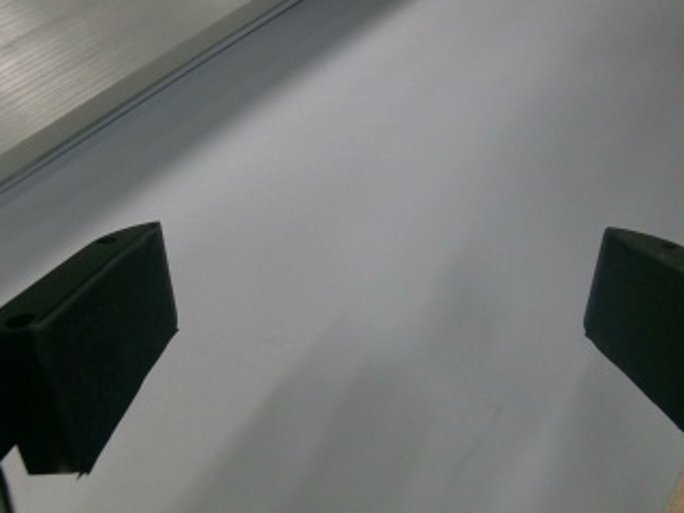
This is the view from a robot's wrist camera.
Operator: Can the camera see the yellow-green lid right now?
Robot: No
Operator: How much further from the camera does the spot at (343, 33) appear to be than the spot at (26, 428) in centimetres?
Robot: 17.0
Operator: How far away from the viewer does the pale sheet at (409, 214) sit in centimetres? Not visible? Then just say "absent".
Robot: 17.1
